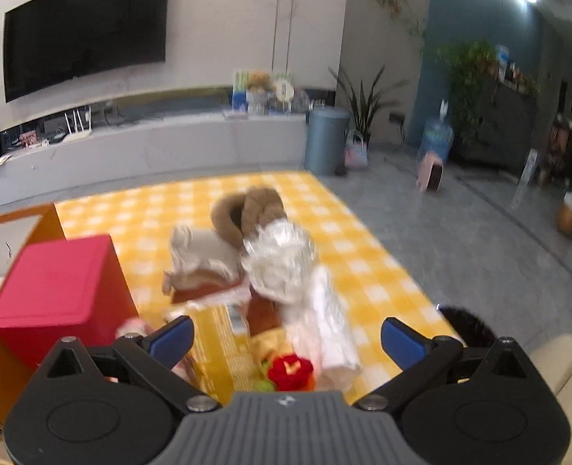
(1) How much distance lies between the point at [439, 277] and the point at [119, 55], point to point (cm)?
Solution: 199.8 centimeters
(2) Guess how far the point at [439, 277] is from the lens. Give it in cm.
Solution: 102.7 centimeters
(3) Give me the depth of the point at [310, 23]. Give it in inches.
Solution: 61.7 inches
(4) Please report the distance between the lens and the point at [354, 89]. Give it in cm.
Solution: 192.1 centimeters
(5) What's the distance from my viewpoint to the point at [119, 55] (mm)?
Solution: 1264 millimeters
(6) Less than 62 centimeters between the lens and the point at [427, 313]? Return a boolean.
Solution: True
